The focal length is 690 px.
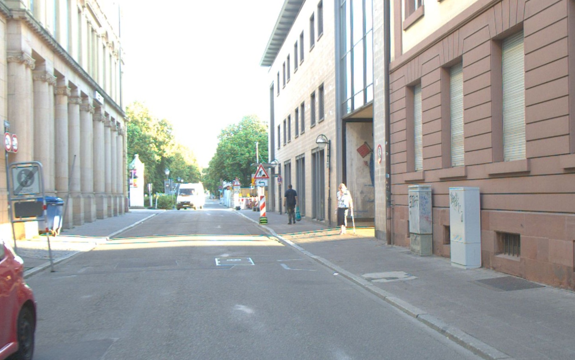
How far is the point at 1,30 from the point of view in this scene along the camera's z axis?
2267 cm

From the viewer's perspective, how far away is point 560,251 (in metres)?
10.1

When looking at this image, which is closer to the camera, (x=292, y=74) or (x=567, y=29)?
(x=567, y=29)

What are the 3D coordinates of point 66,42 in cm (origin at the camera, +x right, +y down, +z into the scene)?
(-1009, -600, 3165)

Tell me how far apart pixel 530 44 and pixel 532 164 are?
185 centimetres

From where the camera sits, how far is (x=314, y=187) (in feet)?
112

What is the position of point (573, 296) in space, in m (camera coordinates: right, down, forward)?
(3.78, 1.47, 9.02)

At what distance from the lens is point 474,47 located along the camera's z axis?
13244 millimetres

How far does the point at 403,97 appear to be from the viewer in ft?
59.5

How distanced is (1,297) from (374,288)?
658cm

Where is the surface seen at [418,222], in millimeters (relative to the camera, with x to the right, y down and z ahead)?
(3026, 940, 15862)

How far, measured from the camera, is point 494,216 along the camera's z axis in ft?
40.7

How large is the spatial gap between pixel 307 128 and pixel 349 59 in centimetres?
987

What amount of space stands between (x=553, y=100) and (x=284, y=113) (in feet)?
114

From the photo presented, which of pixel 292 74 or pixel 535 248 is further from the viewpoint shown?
pixel 292 74

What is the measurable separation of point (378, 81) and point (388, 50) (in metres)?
1.13

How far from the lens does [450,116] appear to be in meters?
15.3

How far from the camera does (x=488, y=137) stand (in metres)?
12.8

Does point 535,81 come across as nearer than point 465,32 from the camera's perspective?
Yes

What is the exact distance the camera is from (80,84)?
113 feet

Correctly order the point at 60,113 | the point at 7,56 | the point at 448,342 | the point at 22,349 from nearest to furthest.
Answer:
the point at 22,349
the point at 448,342
the point at 7,56
the point at 60,113

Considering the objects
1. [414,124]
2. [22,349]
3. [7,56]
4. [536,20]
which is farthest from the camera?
[7,56]

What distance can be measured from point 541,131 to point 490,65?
7.40 feet
